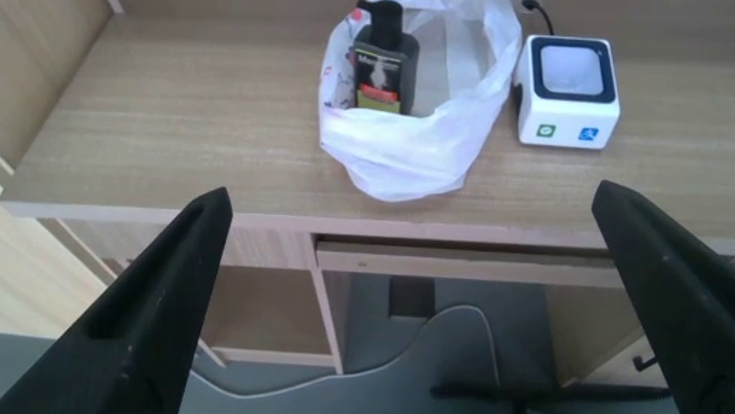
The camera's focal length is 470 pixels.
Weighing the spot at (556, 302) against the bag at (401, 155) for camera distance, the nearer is the bag at (401, 155).
